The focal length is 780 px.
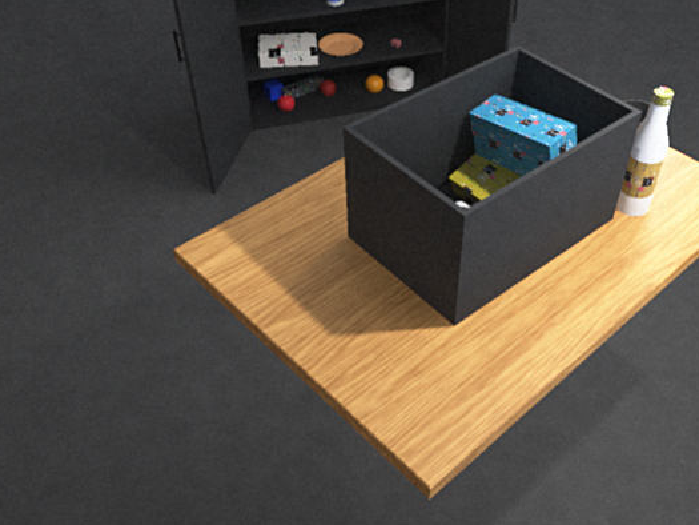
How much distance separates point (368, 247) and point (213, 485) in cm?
98.5

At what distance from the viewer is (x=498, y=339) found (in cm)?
113.7

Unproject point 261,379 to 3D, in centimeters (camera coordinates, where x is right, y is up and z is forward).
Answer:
(-24.4, -32.6, 220.1)

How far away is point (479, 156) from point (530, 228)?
0.25 metres

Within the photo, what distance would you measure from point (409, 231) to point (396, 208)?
39 millimetres

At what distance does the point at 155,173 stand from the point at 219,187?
0.849ft

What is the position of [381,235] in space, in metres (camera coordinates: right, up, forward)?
(0.050, 0.043, 1.211)

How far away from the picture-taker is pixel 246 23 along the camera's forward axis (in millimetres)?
2751

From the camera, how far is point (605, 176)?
1205 mm

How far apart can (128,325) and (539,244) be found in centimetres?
152.3

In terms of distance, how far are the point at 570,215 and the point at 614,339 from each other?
3.860 feet

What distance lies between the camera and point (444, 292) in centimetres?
113.6

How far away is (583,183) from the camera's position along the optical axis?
117.0cm

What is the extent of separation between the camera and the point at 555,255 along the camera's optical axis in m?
1.25

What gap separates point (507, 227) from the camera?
1.09m

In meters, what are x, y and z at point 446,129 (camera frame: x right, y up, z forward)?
(0.164, 0.224, 1.301)

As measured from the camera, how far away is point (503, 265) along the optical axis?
1.15m

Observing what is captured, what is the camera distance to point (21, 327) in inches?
93.43
